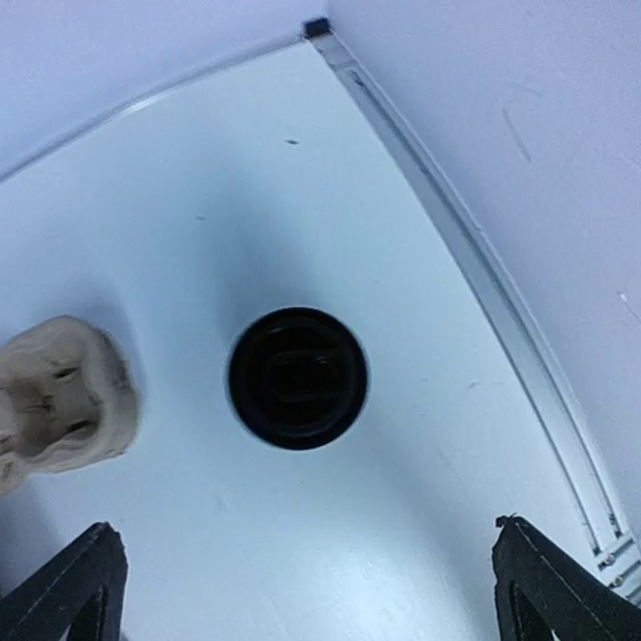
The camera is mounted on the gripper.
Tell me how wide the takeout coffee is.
86 millimetres.

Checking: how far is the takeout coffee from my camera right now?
271 millimetres.

